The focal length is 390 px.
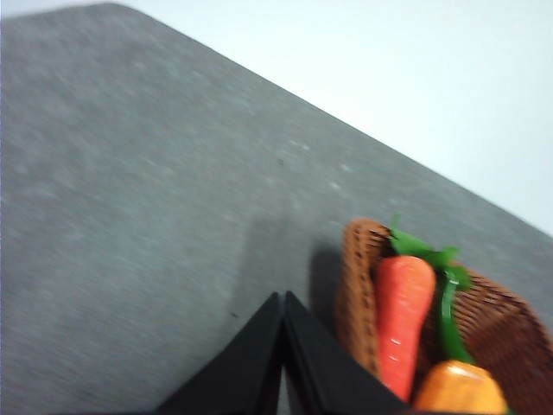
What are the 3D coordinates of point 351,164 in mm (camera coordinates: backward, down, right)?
(-602, -65, 97)

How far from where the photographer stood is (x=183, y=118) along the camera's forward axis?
449mm

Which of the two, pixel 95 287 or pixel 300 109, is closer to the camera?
pixel 95 287

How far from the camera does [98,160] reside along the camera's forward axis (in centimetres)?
32.2

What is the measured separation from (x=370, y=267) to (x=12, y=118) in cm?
30.7

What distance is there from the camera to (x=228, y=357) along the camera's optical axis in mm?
86

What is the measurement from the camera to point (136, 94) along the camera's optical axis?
1.438ft

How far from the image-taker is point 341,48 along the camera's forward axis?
2.210 ft

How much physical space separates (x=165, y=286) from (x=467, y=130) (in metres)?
0.66

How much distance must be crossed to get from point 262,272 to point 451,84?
21.80 inches

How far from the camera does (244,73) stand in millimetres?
695

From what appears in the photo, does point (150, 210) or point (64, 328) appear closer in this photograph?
point (64, 328)

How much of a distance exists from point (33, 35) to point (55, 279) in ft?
1.09

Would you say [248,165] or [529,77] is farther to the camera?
[529,77]

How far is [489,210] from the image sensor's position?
0.76 m

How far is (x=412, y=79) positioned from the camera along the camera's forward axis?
692mm

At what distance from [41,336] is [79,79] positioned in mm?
296

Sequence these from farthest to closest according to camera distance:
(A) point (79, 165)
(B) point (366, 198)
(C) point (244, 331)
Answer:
(B) point (366, 198)
(A) point (79, 165)
(C) point (244, 331)

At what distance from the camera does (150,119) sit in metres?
0.41

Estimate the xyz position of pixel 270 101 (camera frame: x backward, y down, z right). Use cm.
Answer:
(-64.4, -17.3, -2.9)

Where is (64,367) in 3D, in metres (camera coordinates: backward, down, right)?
(-0.193, 0.078, -0.109)

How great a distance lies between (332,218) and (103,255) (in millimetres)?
251

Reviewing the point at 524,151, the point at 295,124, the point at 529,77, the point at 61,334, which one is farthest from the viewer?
the point at 524,151
